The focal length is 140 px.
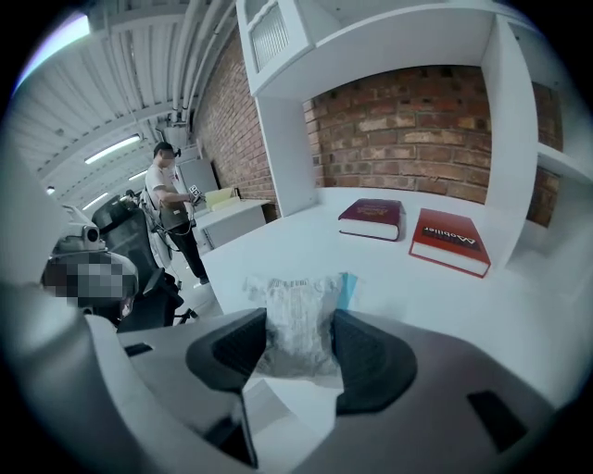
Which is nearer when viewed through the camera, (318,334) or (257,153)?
(318,334)

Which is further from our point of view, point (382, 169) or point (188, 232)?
point (188, 232)

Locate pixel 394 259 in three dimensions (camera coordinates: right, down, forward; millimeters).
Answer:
(196, 41, 255)

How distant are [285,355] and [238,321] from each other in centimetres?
4.7

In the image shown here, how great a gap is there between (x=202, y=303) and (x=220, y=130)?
1983mm

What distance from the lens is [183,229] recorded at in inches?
45.43

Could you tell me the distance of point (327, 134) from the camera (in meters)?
0.575

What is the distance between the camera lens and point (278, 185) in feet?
1.798

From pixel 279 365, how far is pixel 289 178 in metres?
0.607

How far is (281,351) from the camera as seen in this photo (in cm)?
8.5

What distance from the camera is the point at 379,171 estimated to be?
0.499 meters

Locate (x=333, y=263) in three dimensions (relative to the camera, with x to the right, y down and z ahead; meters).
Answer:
(0.072, 0.050, 0.286)

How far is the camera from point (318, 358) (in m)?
0.080

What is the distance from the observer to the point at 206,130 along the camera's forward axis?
164.2cm

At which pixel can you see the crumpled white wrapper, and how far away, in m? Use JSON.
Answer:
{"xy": [296, 320], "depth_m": 0.089}

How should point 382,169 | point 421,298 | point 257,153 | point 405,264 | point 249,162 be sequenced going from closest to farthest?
point 421,298
point 405,264
point 382,169
point 257,153
point 249,162

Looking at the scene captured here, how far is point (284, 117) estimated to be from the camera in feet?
1.544

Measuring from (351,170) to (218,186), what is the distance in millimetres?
2464
